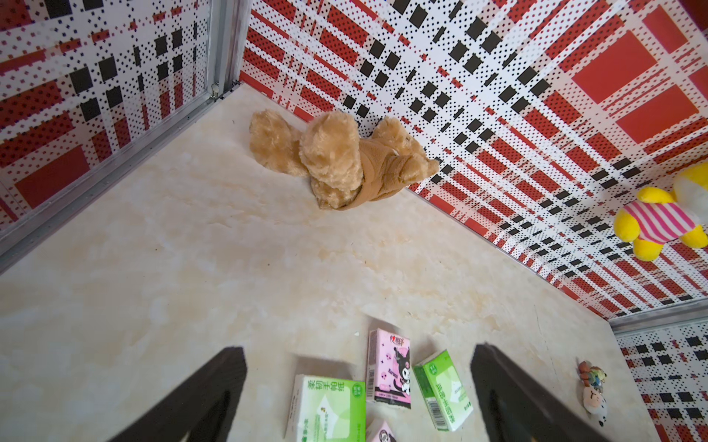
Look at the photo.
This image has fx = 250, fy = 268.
Compare the depth of the spot at (478, 218) and the spot at (492, 24); which is closer to the camera?
spot at (492, 24)
If I'm looking through this camera, how far away is the spot at (505, 159) in inches? A rough figure will do. Leave out the unit.
20
Does the spot at (75, 288) sit beyond the 20 in mark from the camera? Reply YES or NO.
NO
Is the spot at (73, 400) further away from the camera than the spot at (433, 396)? Reply YES or NO.
NO
Tell me the distance from the viewpoint to the spot at (485, 129). Report lengths in inches. A rough figure will do. Leave out the unit.
19
Measure the spot at (485, 129) to the spot at (478, 218), straight line. Report lengths in inches. A rough figure will do. Leave out the unit.
9
